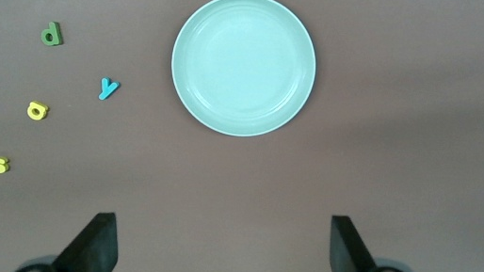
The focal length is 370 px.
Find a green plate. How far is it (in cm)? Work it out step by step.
Location: (243, 65)
Opposite edges: (192, 14), (294, 116)
Size in pixels = sqrt((294 - 192)**2 + (116 - 14)**2) = 144 px
Physical size ~ 19.9 cm
Depth = focal length * physical size / size in pixels = 370 * 19.9 / 144 = 51.1 cm
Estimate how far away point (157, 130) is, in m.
0.551
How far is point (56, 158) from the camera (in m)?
0.563
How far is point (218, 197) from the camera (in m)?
0.574
